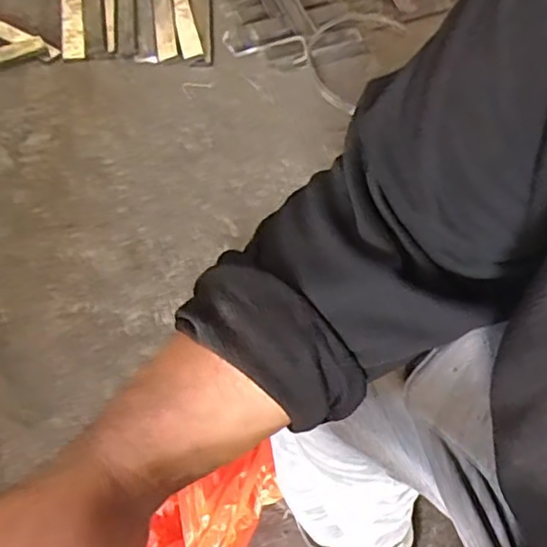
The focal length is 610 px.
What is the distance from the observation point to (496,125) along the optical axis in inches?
11.07

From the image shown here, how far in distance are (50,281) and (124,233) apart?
0.158 metres

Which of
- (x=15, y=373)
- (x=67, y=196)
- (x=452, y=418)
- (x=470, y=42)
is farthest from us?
(x=67, y=196)

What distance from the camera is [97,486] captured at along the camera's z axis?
287 mm

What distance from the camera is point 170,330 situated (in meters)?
1.058

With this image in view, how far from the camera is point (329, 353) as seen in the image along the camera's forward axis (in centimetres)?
33.9

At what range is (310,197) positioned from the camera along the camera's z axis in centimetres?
37.3

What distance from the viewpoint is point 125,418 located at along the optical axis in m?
0.310

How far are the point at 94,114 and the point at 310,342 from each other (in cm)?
124.0

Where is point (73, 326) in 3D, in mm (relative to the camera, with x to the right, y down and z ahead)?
(-326, 95, 1067)

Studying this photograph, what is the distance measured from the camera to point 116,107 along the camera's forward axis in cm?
145.9

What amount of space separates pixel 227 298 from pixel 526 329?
156 millimetres

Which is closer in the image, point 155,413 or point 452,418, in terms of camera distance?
point 155,413

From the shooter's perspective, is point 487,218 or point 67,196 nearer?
point 487,218

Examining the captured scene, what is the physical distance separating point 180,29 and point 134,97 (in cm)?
25.4

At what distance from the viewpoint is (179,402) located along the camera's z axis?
0.316 metres

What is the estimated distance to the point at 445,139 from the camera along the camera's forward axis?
0.303 m

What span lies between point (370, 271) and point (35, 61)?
143.9 cm

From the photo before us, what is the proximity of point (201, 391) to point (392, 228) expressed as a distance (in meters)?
0.139

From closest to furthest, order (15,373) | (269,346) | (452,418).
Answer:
1. (269,346)
2. (452,418)
3. (15,373)

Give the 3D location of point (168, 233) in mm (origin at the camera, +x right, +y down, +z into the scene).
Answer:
(-188, -67, 1192)

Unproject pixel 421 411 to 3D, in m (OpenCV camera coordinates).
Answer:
(0.103, 0.096, 0.407)

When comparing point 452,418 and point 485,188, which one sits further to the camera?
point 452,418
